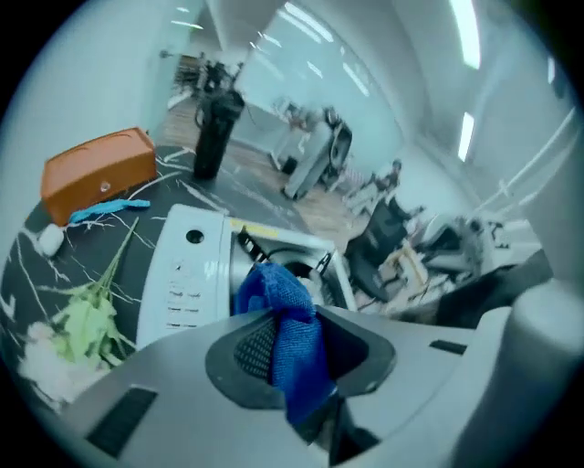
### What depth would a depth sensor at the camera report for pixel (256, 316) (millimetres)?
84

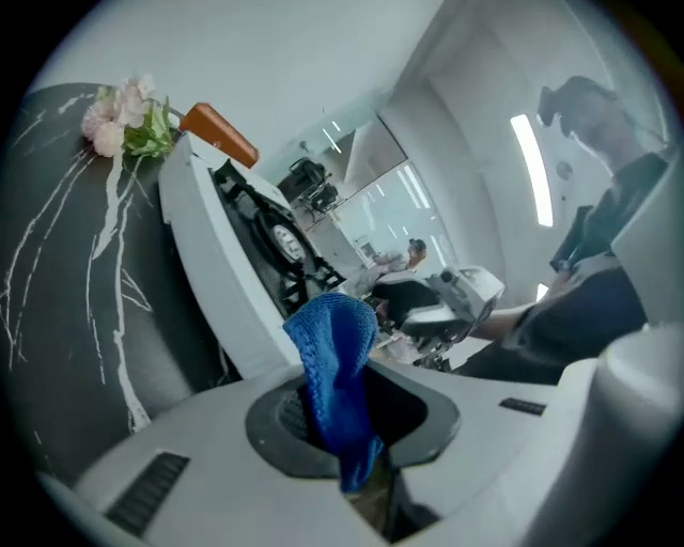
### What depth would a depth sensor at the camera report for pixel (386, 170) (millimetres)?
2329

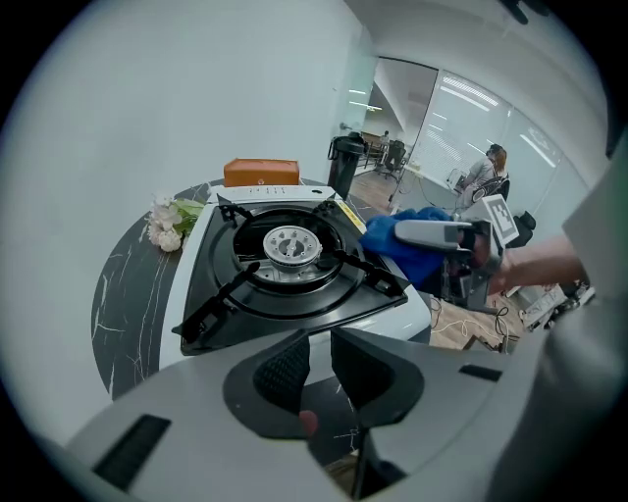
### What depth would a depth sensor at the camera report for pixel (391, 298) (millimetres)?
139

